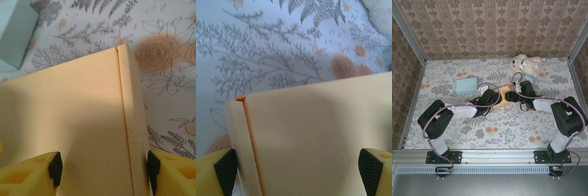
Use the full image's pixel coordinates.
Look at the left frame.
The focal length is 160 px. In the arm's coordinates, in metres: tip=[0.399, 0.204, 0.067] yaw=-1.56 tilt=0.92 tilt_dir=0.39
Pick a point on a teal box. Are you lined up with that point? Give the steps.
Teal box: at (3, 36)
Spot straight below the gripper: (104, 158)
Gap right in the picture ≈ -0.156 m
Gap up in the picture ≈ 0.164 m
Picture right, in the arm's axes = (cos(yaw), sin(yaw)) = (cos(-1.56), sin(-1.56)) = (0.011, -1.000)
Picture up, in the arm's axes = (-sin(yaw), cos(yaw)) = (1.000, 0.011)
Move = gap right · picture right + gap up · picture up = -0.156 · (0.011, -1.000) + 0.164 · (1.000, 0.011) = (0.162, 0.158) m
Target = tip + move = (0.399, 0.204) + (0.162, 0.158) = (0.561, 0.362) m
Length of the move = √(0.162² + 0.158²) = 0.226 m
Lined up (within 0.02 m)? 0.226 ≥ 0.02, so no
